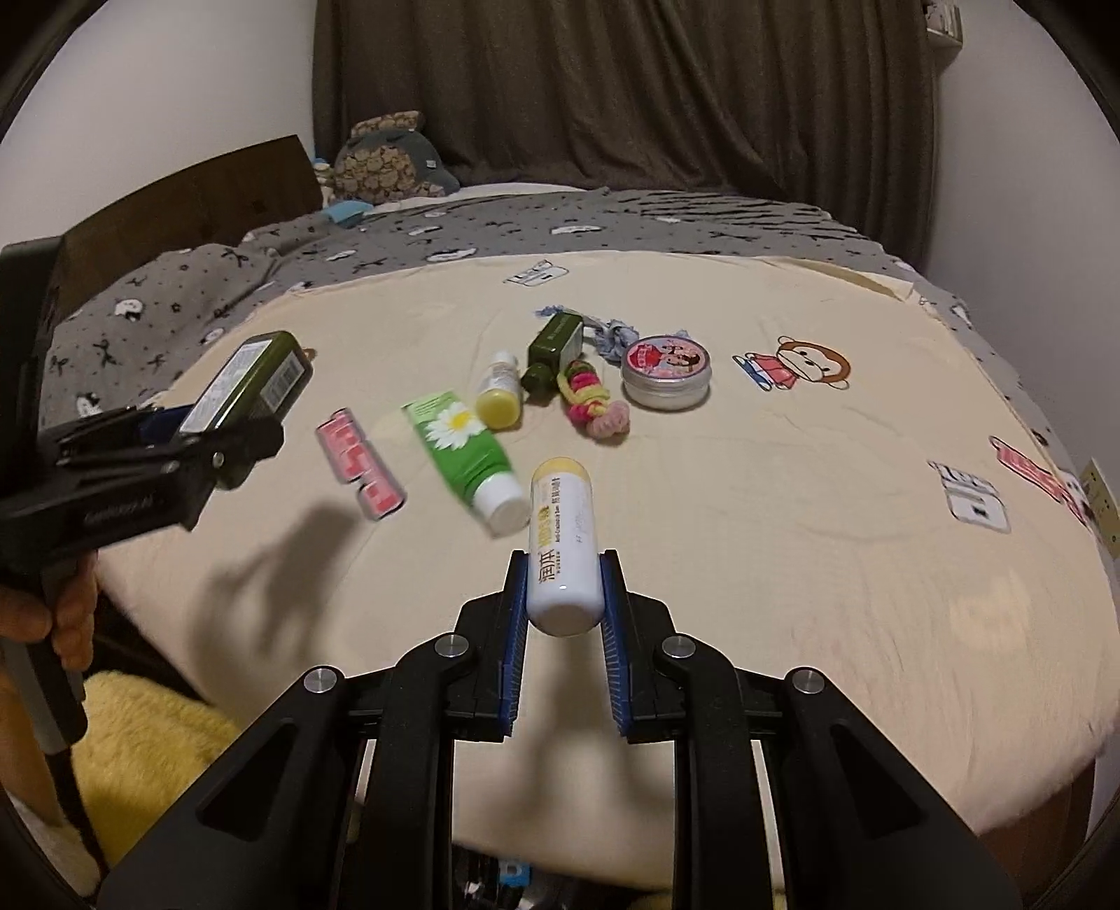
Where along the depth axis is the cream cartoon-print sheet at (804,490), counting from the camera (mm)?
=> That's 231 mm.
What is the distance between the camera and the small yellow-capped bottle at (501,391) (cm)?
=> Depth: 29.1 cm.
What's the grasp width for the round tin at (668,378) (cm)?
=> I'd estimate 6.6 cm.
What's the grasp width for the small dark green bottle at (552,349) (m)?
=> Around 0.034 m, I'd say.
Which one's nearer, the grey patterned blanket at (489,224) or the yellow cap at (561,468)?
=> Going with the yellow cap.
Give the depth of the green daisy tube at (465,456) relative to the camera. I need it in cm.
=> Depth: 27.1 cm.
